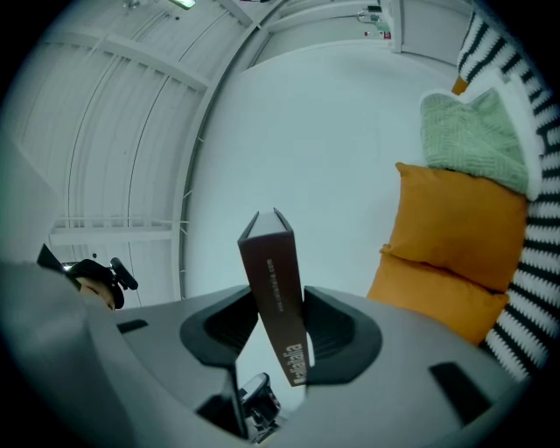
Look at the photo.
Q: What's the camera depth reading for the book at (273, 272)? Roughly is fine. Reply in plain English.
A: The image puts the book at (273, 272) at a depth of 3 inches.
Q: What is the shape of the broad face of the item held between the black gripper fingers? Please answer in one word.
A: Rectangular
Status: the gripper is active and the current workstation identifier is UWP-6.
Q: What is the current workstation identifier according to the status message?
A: UWP-6
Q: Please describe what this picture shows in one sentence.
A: A wide-angle view shows a gripper with black fingers holding a dark brown, book-like item, with orange cushions, a green textile and a black-and-white striped fabric to the right and a pale wall and a corrugated ceiling beyond.
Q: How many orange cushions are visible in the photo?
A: Two cushions
